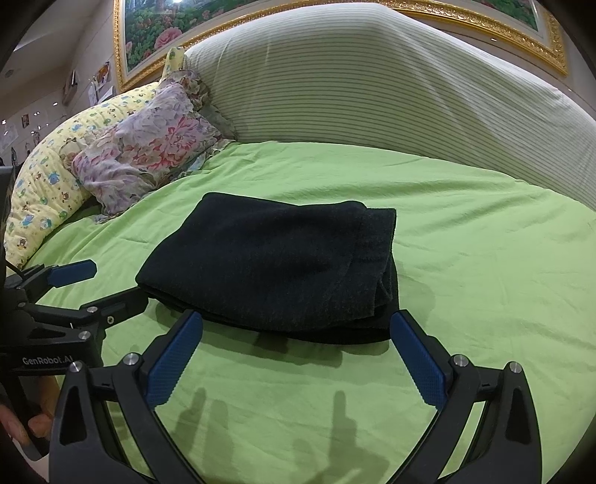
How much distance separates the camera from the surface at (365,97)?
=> 382 millimeters
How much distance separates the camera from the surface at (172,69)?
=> 454 millimeters
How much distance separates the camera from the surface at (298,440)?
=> 126 millimeters
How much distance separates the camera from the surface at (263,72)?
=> 422 millimeters
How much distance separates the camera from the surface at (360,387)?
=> 155 millimeters
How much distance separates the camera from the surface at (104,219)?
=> 368 millimeters
